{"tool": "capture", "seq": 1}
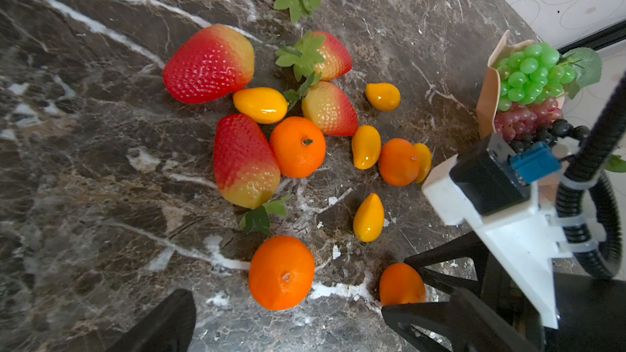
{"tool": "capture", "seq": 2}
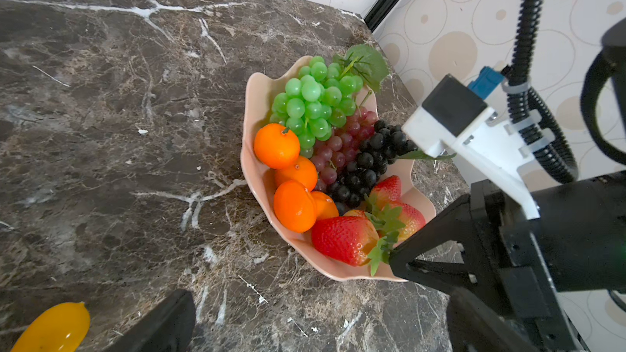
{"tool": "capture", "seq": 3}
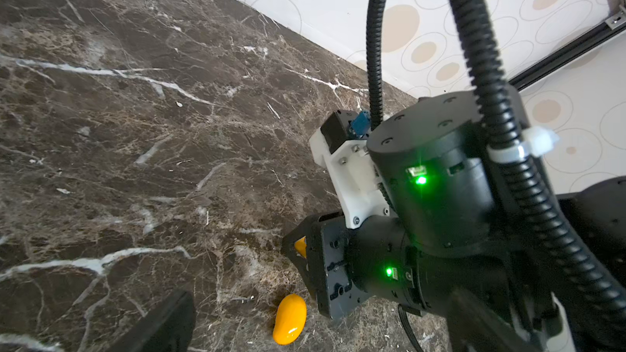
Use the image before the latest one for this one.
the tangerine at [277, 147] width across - 0.042 m
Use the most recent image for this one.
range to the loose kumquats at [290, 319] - 0.233 m
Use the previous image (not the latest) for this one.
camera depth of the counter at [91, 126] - 0.218 m
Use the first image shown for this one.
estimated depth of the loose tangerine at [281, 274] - 0.157 m
